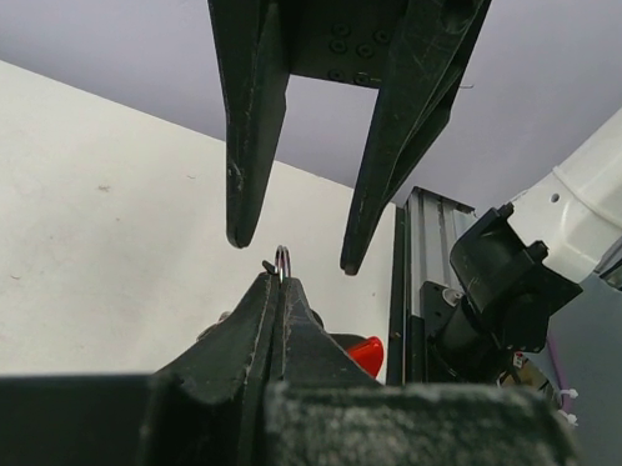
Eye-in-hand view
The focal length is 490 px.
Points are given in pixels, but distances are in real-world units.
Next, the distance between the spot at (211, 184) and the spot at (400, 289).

0.242 metres

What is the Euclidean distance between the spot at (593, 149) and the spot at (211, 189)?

0.376 metres

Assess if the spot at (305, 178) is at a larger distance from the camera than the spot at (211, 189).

Yes

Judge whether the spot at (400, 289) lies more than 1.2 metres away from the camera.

No

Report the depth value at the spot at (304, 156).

0.703 metres

